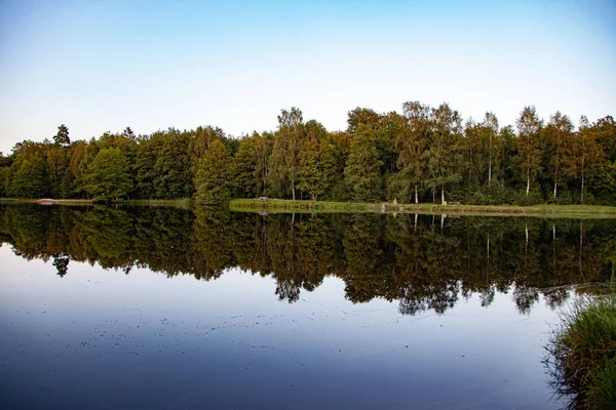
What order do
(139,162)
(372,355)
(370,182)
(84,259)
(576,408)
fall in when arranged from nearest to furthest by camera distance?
(576,408) < (372,355) < (84,259) < (370,182) < (139,162)

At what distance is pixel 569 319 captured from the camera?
8.88m

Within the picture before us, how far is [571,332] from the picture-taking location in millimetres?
8227

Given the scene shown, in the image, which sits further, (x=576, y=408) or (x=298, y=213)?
(x=298, y=213)

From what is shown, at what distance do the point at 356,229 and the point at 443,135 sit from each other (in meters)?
30.5

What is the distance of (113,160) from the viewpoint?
250 feet

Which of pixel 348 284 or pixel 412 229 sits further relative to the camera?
pixel 412 229

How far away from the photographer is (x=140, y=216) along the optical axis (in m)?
44.1

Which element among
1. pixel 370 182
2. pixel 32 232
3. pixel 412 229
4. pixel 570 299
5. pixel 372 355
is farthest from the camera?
pixel 370 182

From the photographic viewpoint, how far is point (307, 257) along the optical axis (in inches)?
785

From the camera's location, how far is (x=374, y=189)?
6456 centimetres

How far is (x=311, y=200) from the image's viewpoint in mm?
67312

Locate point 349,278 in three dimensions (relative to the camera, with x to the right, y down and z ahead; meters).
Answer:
(1.51, 2.67, 15.89)

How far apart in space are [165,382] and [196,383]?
52 cm

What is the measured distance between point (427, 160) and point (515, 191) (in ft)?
44.3

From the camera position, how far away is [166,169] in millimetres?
76750

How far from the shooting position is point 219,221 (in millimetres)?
38719

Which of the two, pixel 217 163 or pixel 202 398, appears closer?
pixel 202 398

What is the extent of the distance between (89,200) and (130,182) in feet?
24.3

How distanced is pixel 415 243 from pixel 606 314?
17288 mm

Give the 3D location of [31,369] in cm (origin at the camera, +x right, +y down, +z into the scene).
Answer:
(-484, 288, 765)

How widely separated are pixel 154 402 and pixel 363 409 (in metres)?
3.15

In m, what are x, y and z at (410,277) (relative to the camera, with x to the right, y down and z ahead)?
(3.74, 2.65, 16.02)
